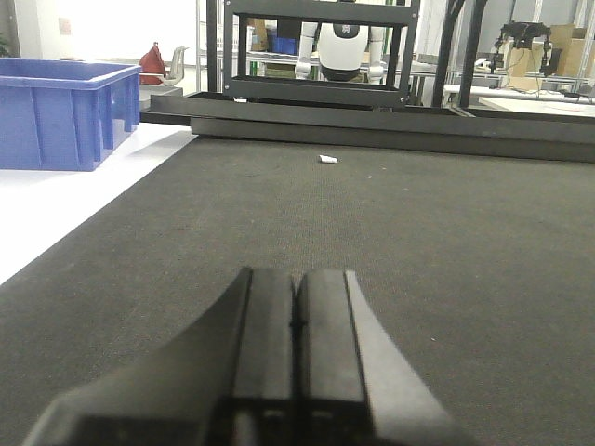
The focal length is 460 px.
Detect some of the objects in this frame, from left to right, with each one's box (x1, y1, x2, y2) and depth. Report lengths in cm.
- blue plastic bin: [0, 58, 141, 171], 78.8 cm
- black metal frame: [141, 0, 595, 163], 96.9 cm

